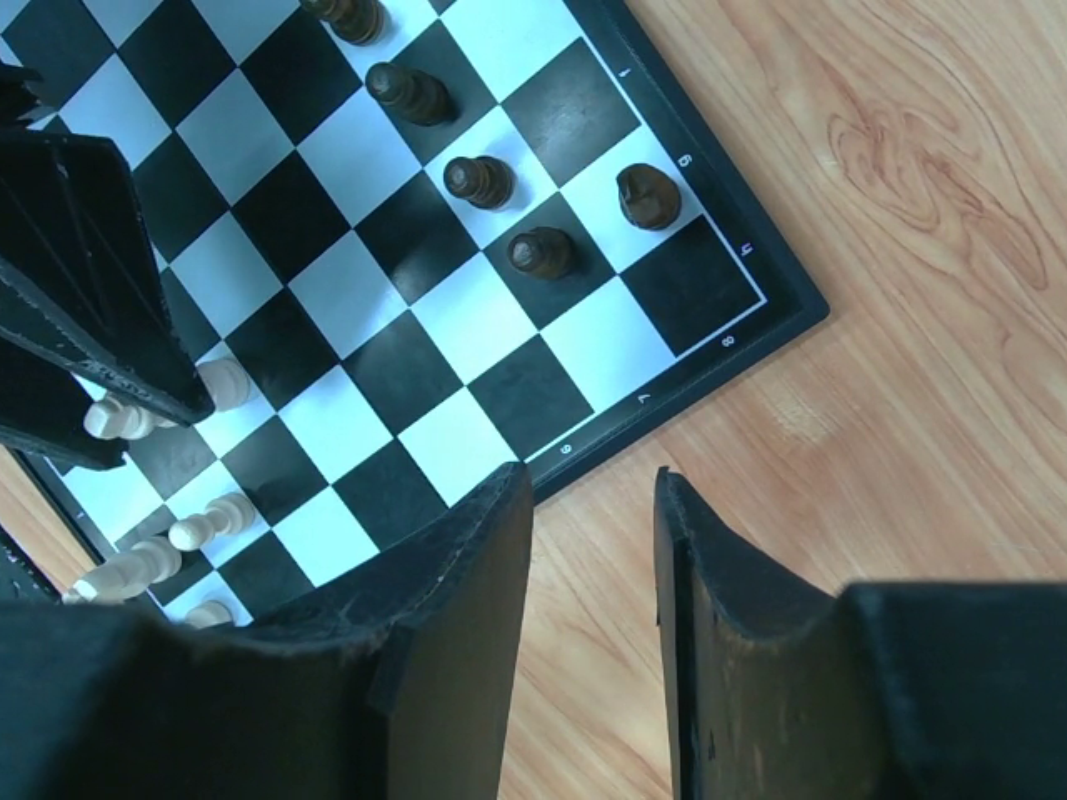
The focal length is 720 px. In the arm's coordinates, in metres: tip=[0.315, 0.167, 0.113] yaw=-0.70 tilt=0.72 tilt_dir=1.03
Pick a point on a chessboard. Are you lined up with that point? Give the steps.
Chessboard: at (435, 365)
Spot straight below the gripper: (637, 409)
Error right in the picture ~ -0.068 m
Error up in the picture ~ 0.014 m
Picture right, in the arm's axes = (cos(yaw), sin(yaw)) = (cos(-0.70), sin(-0.70)) = (0.765, -0.644)
Picture up, in the arm's axes = (-sin(yaw), cos(yaw)) = (0.644, 0.765)
Move = error right * picture right + error up * picture up = -0.068 * (0.765, -0.644) + 0.014 * (0.644, 0.765) = (-0.043, 0.055) m
Target = tip + move = (0.315, 0.167) + (-0.043, 0.055) = (0.272, 0.222) m
Distance to move = sqrt((-0.043)**2 + 0.055**2) = 0.070 m
Lined up (within 0.02 m)? 0.070 >= 0.02, so no
